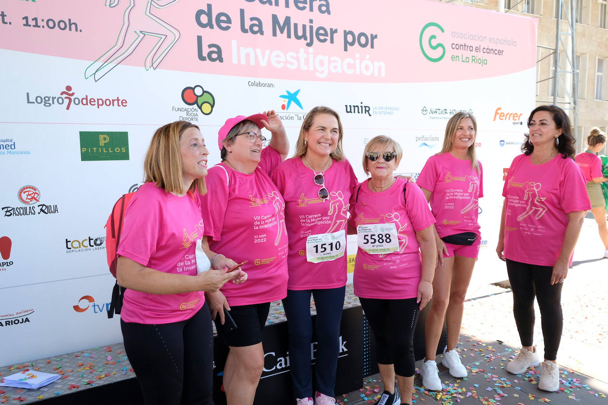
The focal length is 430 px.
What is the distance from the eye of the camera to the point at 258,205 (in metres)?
2.01

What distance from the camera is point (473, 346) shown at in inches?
140

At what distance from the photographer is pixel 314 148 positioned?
2.25m

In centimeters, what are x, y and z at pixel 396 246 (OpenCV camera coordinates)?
(49, 23, 228)

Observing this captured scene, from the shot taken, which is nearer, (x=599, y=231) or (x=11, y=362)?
(x=11, y=362)

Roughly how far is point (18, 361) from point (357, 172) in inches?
121

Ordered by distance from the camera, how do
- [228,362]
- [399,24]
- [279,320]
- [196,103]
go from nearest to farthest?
[228,362], [279,320], [196,103], [399,24]

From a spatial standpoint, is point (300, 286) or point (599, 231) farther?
point (599, 231)

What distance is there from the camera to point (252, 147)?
2.03m

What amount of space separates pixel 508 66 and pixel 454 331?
3.52m

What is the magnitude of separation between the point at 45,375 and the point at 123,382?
17.7 inches

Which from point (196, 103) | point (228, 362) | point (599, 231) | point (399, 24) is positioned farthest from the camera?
point (599, 231)

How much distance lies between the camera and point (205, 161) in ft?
5.70

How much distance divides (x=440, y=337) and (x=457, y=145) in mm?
1329

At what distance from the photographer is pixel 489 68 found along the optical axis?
4.94m

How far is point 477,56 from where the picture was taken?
15.9 feet

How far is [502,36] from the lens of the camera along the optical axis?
5008 mm

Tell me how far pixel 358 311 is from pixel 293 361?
24.7 inches

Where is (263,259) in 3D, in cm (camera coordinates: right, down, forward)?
(-19, 27, 202)

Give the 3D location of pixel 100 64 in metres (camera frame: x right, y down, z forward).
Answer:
(-1.41, -0.96, 3.00)

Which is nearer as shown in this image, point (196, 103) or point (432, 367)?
point (432, 367)

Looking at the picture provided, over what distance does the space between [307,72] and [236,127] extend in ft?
6.52

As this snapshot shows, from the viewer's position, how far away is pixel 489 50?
16.1ft
